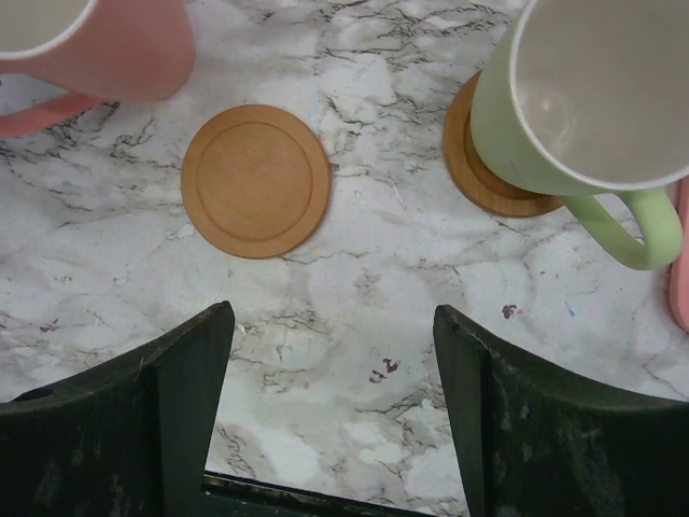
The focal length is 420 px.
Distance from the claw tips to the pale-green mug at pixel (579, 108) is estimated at 18.6 cm.
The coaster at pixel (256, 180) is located 12.9 cm from the end effector's fingertips.
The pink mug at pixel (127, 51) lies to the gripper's left.
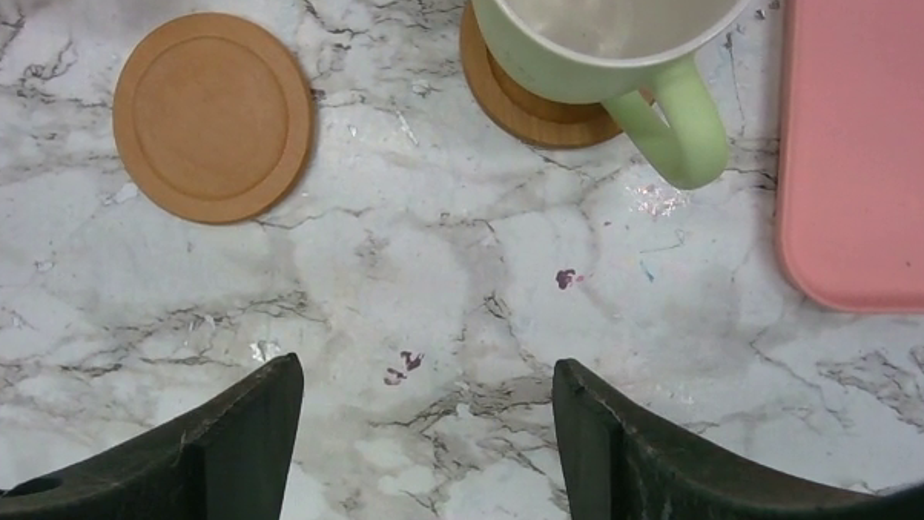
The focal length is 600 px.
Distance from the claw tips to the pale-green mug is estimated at 18.7 cm.
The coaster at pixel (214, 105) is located 18.0 cm from the end effector's fingertips.
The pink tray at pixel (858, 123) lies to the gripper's right.
